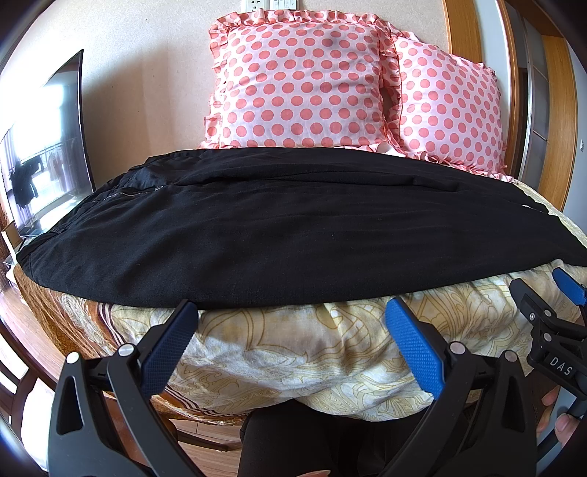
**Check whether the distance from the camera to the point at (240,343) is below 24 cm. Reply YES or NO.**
YES

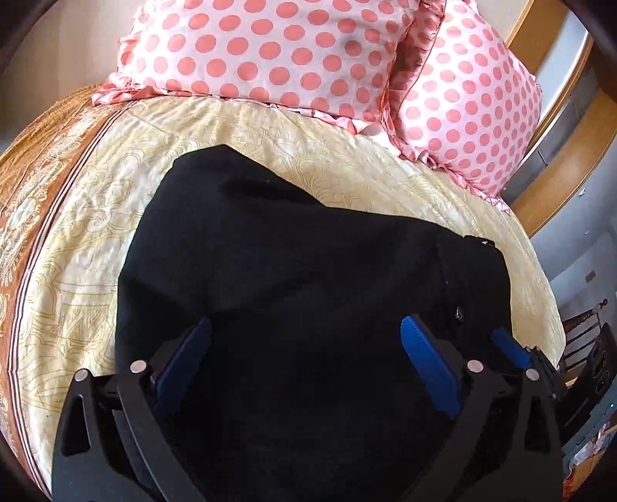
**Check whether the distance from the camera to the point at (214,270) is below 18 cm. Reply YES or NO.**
YES

